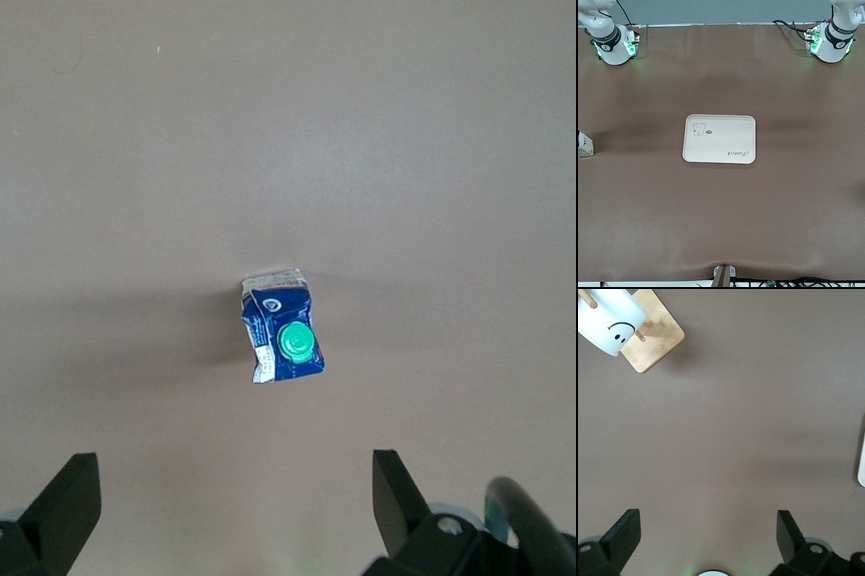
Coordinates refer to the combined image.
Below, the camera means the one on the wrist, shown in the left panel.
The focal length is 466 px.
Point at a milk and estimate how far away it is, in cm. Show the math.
Position in the image: (282, 337)
Opposite edges: (249, 332), (311, 320)
Span in the image = √((311 - 249)² + (332 - 320)²) = 63 px
Actual span ≈ 5.7 cm
Distance from the camera = focal length × actual span / span in the image = 466 × 5.7 / 63 = 42.2 cm
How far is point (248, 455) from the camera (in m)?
0.64
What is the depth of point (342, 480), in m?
0.65
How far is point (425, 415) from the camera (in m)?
0.64
